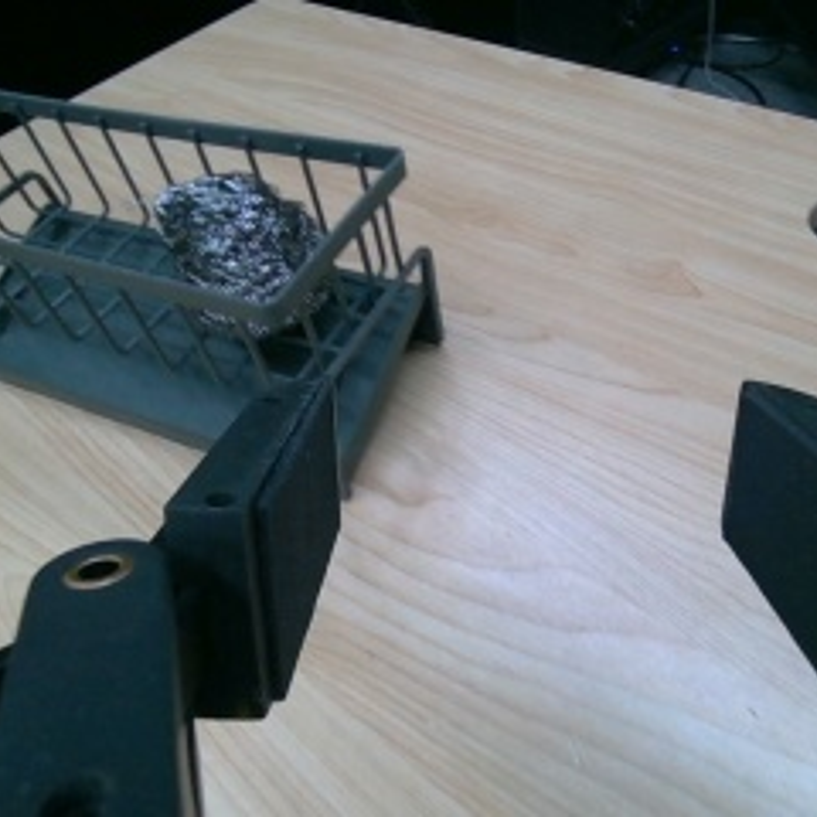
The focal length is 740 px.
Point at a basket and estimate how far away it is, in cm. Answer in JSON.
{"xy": [35, 294], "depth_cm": 36.5}
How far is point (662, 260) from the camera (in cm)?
37.2
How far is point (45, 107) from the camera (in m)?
0.34
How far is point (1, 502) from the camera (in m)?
0.32
